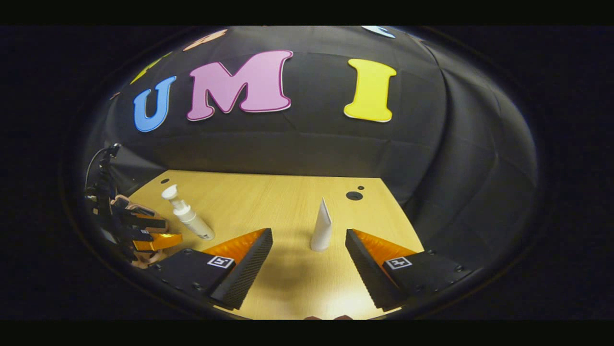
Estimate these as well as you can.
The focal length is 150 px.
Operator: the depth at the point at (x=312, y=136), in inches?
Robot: 18.1 inches
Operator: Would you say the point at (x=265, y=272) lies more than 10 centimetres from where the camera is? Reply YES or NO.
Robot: YES
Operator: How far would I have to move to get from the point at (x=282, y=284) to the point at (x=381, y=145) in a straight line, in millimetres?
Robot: 558 millimetres
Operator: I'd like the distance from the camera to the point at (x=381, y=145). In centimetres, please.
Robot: 46.7 centimetres
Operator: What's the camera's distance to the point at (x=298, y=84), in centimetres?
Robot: 33.2 centimetres
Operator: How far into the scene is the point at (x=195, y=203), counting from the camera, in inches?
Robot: 14.3 inches
